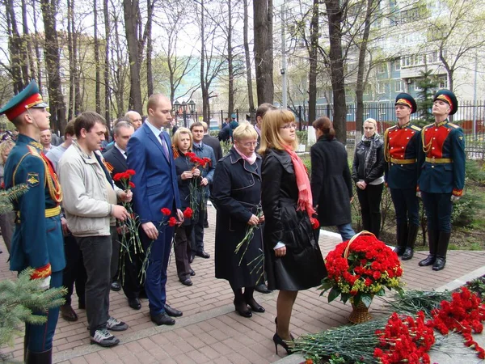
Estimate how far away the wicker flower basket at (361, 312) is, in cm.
411.7
